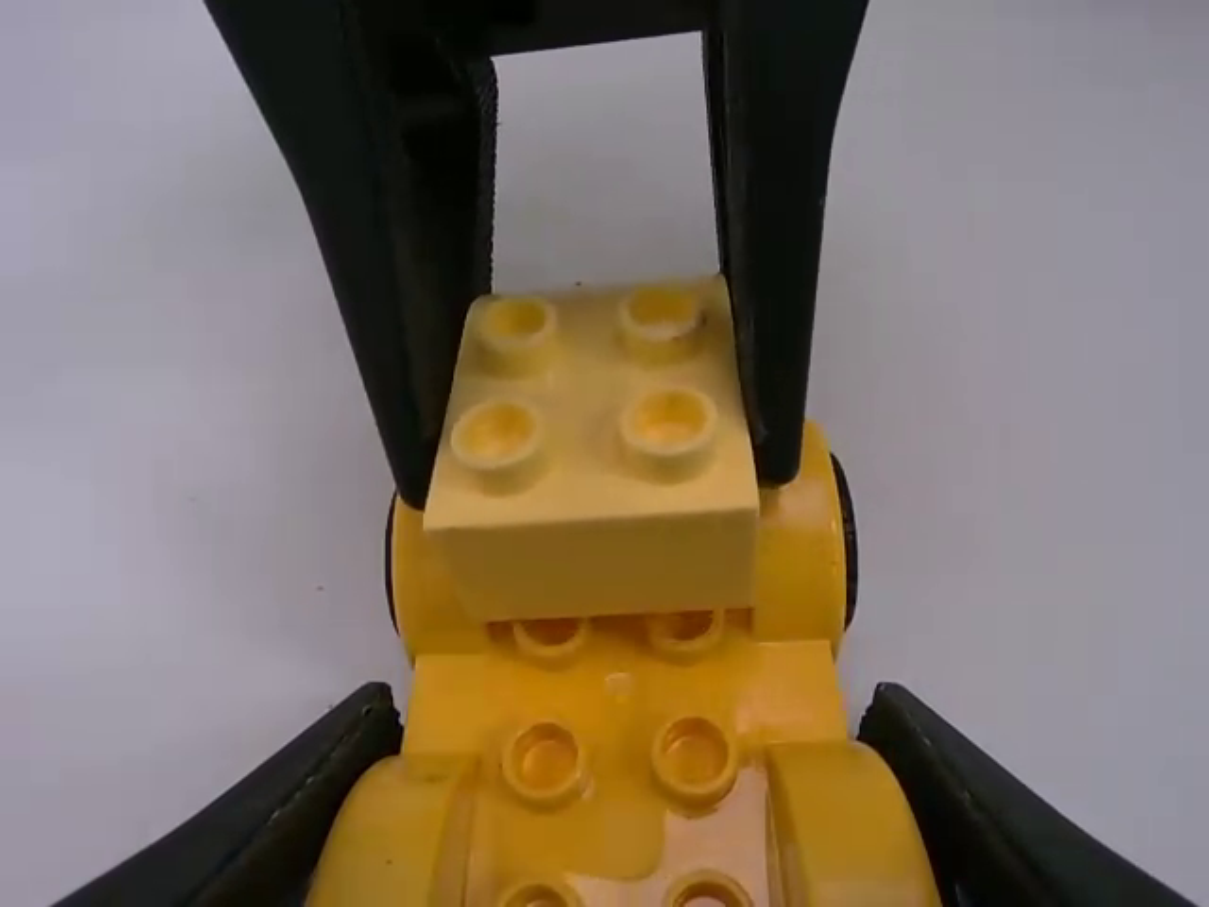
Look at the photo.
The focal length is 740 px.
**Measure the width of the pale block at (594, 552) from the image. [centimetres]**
That'd be about 3.4 centimetres.

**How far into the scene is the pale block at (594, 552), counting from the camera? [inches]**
Roughly 3.0 inches.

